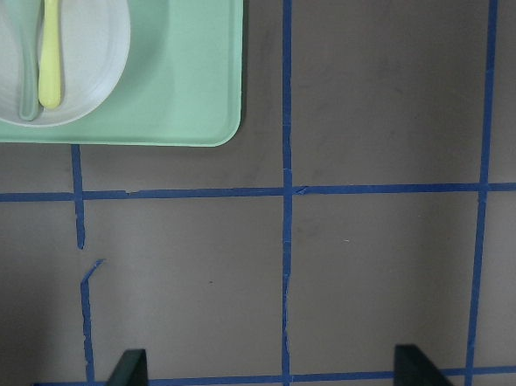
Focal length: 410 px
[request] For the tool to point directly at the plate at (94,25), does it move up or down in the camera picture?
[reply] Up.
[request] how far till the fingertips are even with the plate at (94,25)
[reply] 12.1 in.
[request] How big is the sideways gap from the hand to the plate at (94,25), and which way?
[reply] Left 6.8 in.
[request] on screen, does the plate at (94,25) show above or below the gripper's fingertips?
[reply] Above.
